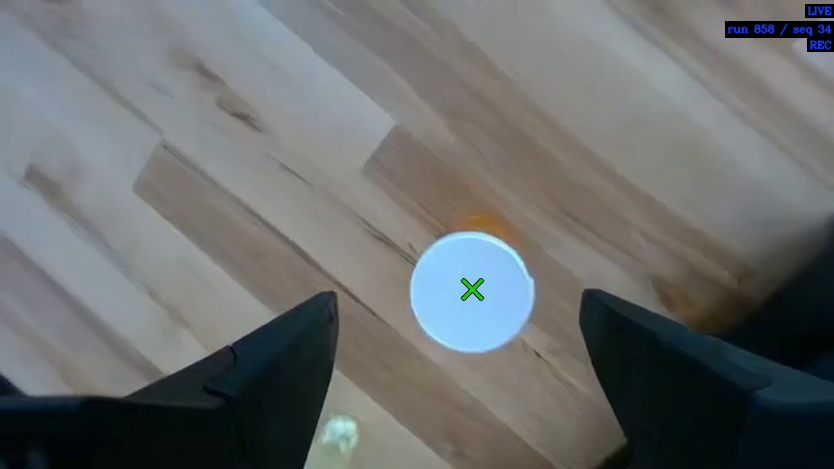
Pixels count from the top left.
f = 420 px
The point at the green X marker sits 45 millimeters from the gripper's fingertips.
